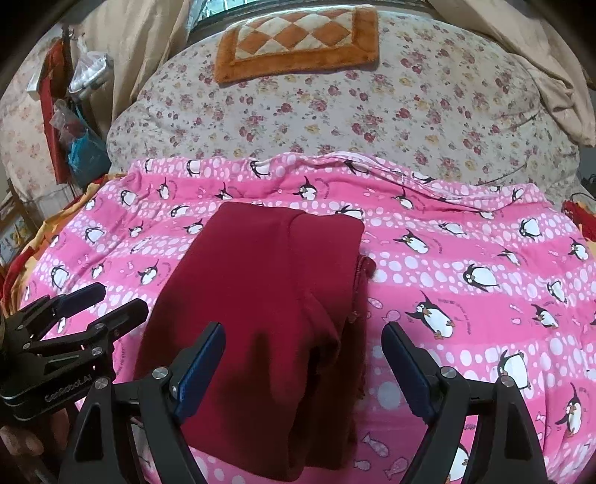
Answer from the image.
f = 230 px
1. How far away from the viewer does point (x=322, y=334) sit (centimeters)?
12.9 centimeters from the camera.
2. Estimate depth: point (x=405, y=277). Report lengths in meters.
About 0.249 meters.
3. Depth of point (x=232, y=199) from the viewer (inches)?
Somewhere near 18.4 inches.
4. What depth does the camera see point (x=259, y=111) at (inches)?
Looks like 16.8 inches.
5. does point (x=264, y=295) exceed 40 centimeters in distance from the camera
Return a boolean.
false
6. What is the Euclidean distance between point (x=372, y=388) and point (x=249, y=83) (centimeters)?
Estimated: 60.8 centimeters.
